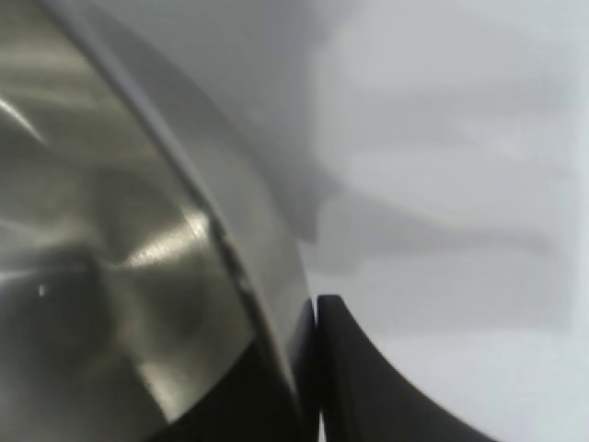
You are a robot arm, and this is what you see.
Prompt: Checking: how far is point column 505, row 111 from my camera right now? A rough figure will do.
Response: 0.13 meters.

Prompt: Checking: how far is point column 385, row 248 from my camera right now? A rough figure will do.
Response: 0.15 meters.

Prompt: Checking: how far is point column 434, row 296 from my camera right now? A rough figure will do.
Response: 0.15 meters.

